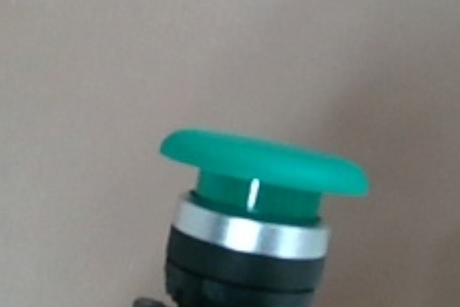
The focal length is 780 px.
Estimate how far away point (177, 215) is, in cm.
14.7
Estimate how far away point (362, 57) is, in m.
0.41
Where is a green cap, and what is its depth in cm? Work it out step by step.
Position in the image: (262, 169)
Endpoints: (255, 216), (268, 141)
Apparent size = sqrt((268 - 255)^2 + (216 - 141)^2) = 76 px
Physical size: about 1.4 cm
Distance = focal length * physical size / apparent size = 780 * 1.4 / 76 = 14.4 cm
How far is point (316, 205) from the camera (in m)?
0.15
